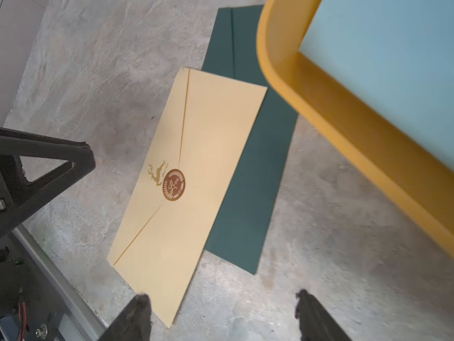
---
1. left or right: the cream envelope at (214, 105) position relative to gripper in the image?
Left
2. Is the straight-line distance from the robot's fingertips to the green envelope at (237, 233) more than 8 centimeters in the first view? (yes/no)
Yes
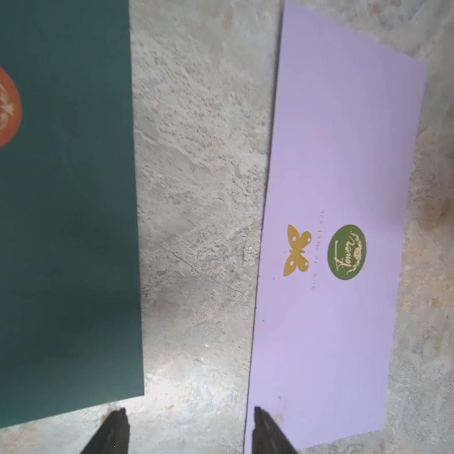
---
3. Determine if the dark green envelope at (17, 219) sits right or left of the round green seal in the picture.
Left
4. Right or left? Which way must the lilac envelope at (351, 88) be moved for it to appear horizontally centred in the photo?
Left
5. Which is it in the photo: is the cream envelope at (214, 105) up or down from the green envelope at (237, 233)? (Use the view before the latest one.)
Up
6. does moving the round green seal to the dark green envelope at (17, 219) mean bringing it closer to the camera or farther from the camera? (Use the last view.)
Closer
